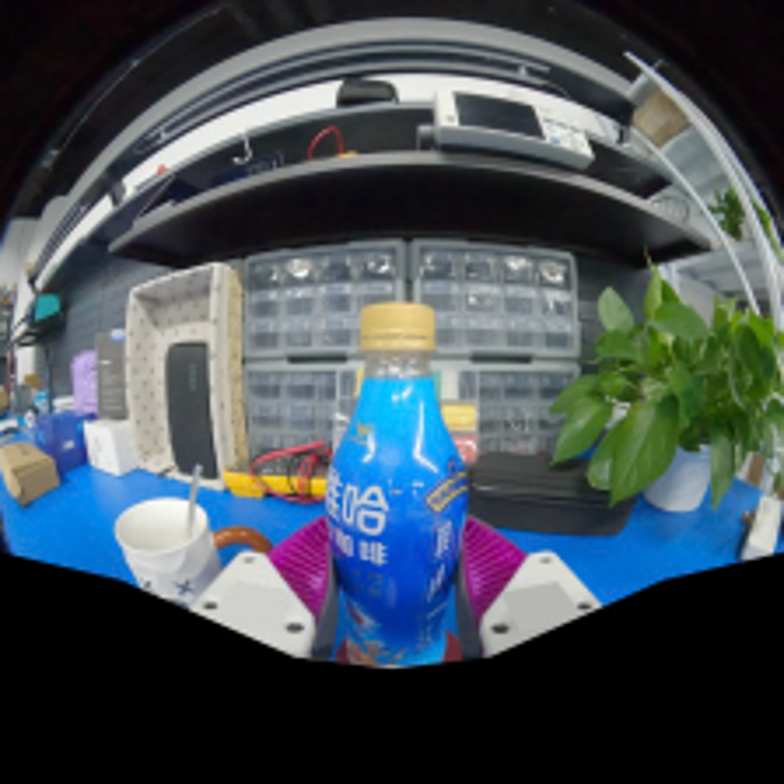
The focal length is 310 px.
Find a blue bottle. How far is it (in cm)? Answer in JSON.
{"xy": [397, 484], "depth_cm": 9.0}
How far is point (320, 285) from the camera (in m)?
0.456
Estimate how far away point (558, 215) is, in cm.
38.7
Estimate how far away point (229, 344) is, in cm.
42.0
